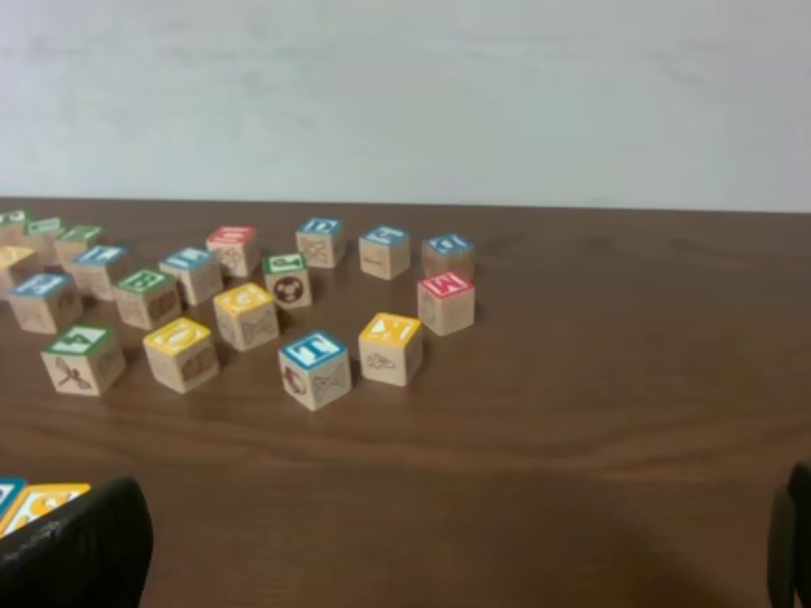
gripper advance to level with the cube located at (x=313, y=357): 24 cm
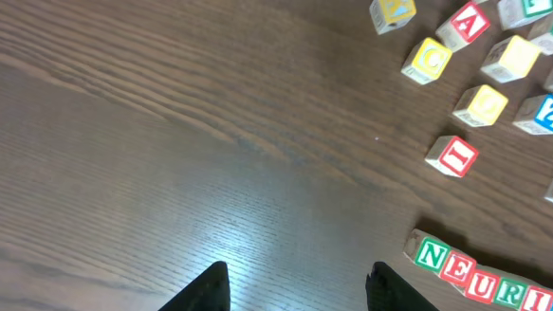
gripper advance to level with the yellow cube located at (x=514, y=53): 24 cm
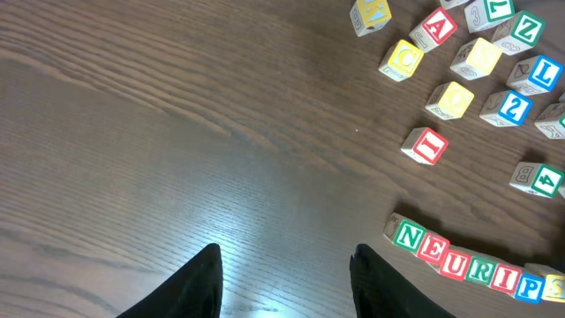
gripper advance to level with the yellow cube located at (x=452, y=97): 23 cm
